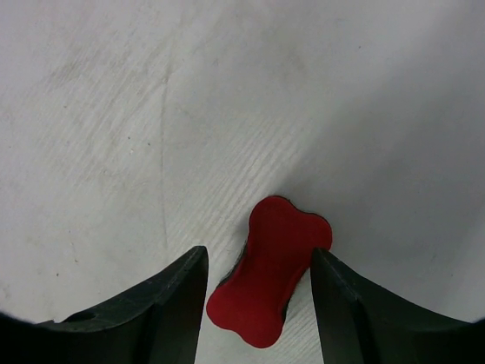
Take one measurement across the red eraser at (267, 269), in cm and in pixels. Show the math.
Actual size ≈ 6.5 cm
Endpoints: (233, 330), (301, 211)
Size in the image = √((301 - 233)² + (330 - 211)²) = 137 px
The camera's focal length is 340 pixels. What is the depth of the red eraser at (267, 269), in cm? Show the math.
Distance from the camera = focal length · actual size / size in the image = 340 · 6.5 / 137 = 16.1 cm
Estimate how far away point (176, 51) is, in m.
0.170
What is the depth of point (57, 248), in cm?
20.2
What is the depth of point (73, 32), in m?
0.179
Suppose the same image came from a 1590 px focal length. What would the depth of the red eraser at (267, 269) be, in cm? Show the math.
Distance from the camera = focal length · actual size / size in the image = 1590 · 6.5 / 137 = 75.4 cm
